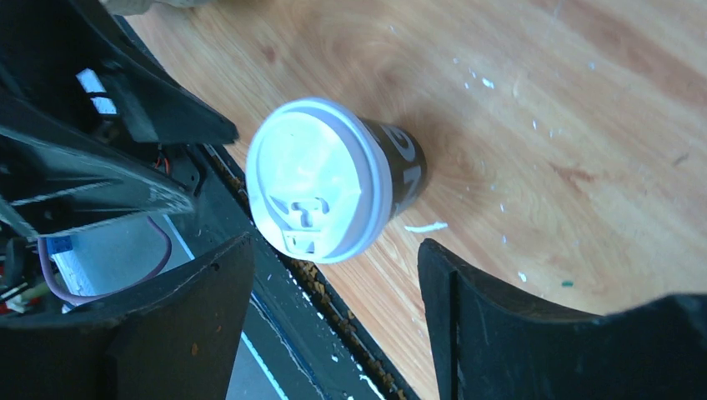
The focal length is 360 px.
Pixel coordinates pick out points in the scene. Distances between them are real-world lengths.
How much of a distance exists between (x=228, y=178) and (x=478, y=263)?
0.924 feet

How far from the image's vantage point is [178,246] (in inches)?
18.33

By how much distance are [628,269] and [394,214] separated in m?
0.133

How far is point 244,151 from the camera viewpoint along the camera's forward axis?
1.205 feet

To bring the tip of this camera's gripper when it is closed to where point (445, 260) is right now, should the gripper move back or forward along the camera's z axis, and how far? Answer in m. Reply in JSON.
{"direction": "back", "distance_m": 0.040}

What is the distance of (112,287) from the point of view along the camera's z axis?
618 mm

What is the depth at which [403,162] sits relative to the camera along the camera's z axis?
0.694ft

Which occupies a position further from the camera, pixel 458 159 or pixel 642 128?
pixel 458 159

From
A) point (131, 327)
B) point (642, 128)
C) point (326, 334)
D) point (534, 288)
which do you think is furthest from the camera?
point (326, 334)

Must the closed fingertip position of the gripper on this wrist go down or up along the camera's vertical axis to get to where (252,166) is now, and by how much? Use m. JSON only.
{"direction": "up", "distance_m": 0.036}

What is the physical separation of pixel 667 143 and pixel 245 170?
1.086ft

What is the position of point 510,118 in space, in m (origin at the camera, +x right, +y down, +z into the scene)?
(0.099, -0.049, 0.219)

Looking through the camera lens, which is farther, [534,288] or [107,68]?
[534,288]

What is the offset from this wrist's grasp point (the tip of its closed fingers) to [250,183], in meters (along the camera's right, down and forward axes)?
(-0.052, -0.026, 0.060)

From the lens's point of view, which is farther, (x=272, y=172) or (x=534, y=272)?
(x=534, y=272)

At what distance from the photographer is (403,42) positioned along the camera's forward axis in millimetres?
251

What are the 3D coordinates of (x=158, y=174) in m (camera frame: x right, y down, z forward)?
(-0.093, -0.011, 0.173)

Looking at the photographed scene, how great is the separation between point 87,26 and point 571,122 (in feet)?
0.891

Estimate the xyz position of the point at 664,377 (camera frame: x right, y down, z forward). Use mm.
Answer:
(32, 18, 36)

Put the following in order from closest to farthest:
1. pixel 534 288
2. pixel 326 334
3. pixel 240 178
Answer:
pixel 534 288
pixel 326 334
pixel 240 178

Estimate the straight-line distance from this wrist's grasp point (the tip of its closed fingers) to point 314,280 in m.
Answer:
0.225

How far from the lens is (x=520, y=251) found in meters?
0.228

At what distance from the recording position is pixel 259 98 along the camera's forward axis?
343mm

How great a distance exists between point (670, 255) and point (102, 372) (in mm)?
245

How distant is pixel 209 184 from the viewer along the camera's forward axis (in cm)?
41.1

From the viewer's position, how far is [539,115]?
0.210 metres

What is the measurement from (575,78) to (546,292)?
0.128 metres
